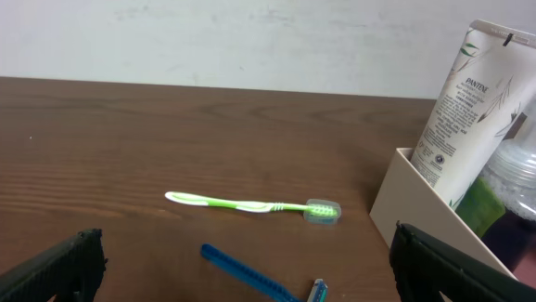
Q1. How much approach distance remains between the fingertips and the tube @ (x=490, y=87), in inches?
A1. 5in

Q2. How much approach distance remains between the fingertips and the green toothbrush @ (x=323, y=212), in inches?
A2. 7in

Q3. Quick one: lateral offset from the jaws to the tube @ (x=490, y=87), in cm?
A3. 18cm right

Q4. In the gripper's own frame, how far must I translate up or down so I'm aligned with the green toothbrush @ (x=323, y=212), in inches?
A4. 5in down

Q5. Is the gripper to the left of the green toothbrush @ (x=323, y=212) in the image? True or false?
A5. True

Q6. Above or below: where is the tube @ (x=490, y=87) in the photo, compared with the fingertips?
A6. Above

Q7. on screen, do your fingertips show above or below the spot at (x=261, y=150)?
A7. Below

